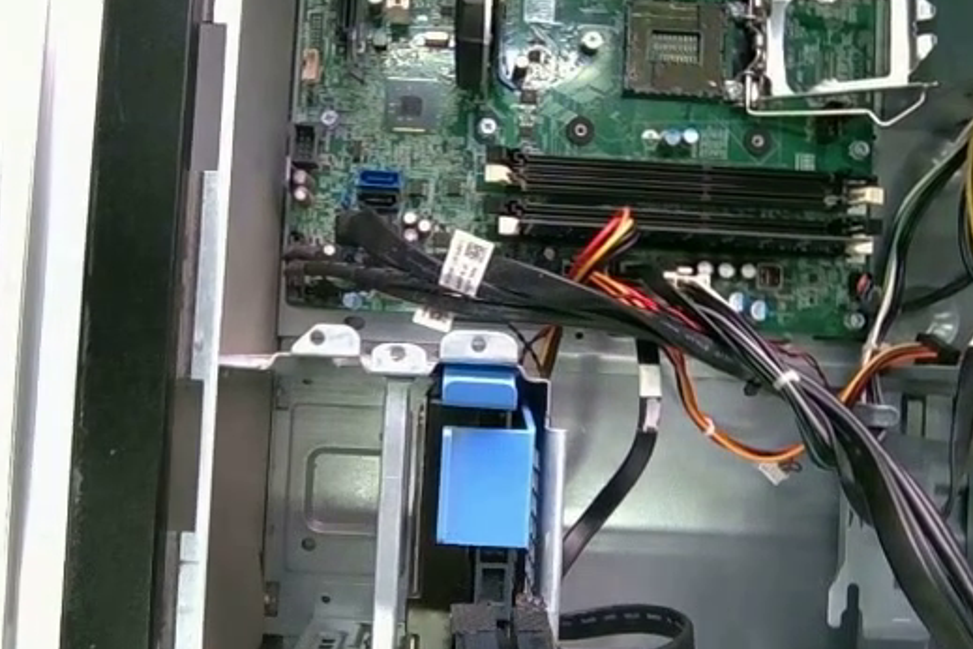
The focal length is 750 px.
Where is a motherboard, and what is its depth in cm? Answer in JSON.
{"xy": [529, 49], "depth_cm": 31.1}
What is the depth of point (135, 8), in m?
0.152
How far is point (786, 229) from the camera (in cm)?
30.1
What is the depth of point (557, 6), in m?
0.312
